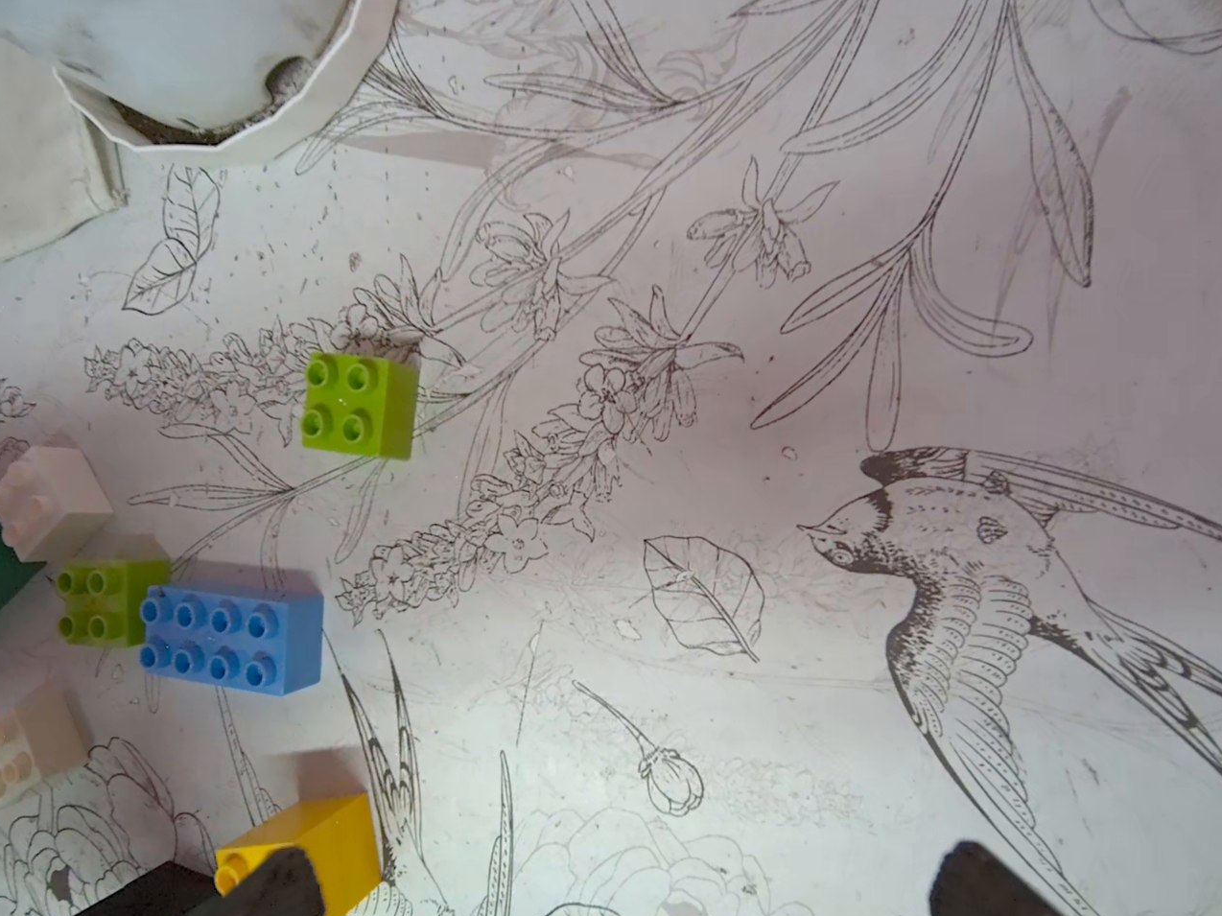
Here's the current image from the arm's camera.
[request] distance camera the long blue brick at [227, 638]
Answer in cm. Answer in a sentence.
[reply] The image puts the long blue brick at [227, 638] at a depth of 23.6 centimetres.
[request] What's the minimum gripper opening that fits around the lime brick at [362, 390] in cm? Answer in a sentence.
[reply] The breadth of the lime brick at [362, 390] is about 3.6 centimetres.
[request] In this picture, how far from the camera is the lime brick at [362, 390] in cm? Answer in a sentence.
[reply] The distance between the lens and the lime brick at [362, 390] is 21.6 centimetres.
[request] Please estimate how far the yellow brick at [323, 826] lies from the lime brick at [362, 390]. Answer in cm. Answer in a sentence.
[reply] Going straight from the yellow brick at [323, 826] to the lime brick at [362, 390] covers 14.0 centimetres.
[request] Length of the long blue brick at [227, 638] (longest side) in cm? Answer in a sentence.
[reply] The length of the long blue brick at [227, 638] is about 6.7 centimetres.
